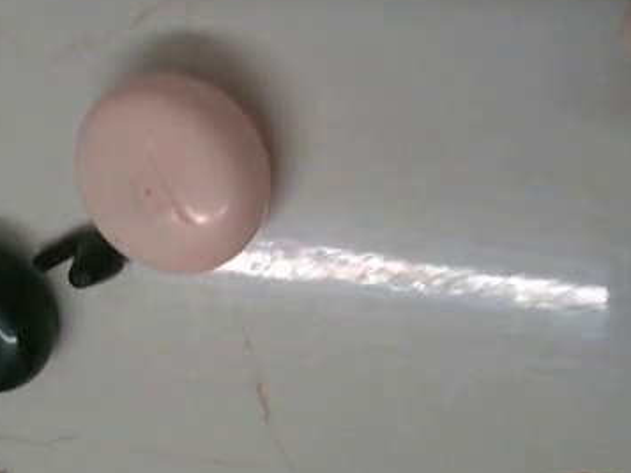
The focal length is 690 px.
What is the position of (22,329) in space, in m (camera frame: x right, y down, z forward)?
(-0.087, 0.027, 0.198)

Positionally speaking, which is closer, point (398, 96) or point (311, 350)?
point (398, 96)

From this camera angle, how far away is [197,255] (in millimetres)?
167

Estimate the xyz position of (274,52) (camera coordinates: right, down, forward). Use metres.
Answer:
(-0.009, -0.042, 0.159)

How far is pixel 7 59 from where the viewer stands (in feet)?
0.594

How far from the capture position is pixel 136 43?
168 millimetres

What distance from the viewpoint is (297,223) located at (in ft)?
0.572

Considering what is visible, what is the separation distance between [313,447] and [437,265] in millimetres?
71

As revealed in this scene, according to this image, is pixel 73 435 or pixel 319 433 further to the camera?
pixel 73 435

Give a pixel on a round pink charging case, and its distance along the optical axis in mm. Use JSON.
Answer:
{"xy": [174, 172], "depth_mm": 158}

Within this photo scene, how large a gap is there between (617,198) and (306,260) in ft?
0.238

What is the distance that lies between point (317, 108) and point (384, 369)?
0.071 metres

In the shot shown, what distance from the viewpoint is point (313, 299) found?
0.596 ft

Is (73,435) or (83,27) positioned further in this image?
(73,435)

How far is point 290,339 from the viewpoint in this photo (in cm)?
18.9

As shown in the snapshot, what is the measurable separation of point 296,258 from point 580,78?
78 millimetres

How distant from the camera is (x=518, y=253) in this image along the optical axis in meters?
0.160

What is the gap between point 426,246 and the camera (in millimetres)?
166
